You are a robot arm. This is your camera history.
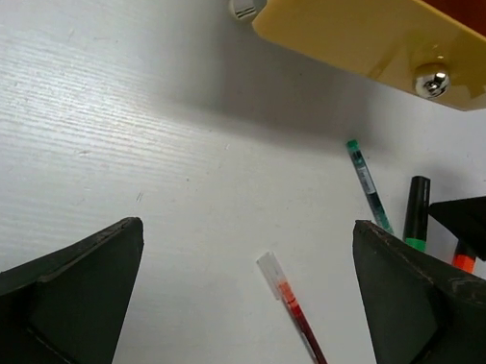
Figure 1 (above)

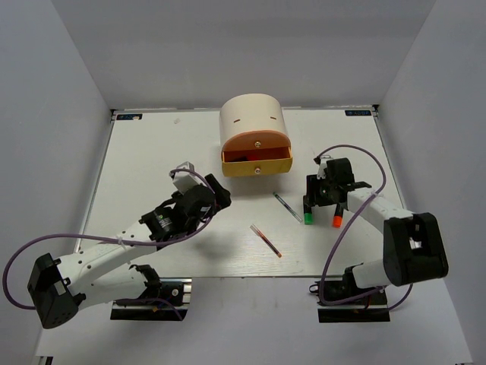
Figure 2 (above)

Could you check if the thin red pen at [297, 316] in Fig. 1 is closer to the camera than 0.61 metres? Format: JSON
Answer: {"value": true}
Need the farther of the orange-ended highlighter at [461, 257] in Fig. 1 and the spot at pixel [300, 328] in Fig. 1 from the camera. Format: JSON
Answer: {"value": "orange-ended highlighter at [461, 257] in Fig. 1"}
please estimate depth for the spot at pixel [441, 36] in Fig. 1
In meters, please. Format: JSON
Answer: {"value_m": 0.199}
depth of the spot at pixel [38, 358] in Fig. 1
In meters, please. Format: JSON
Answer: {"value_m": 0.083}
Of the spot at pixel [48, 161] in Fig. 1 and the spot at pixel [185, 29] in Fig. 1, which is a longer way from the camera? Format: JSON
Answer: {"value": "spot at pixel [185, 29] in Fig. 1"}
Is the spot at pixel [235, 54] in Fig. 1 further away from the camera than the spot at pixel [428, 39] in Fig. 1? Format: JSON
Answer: {"value": true}
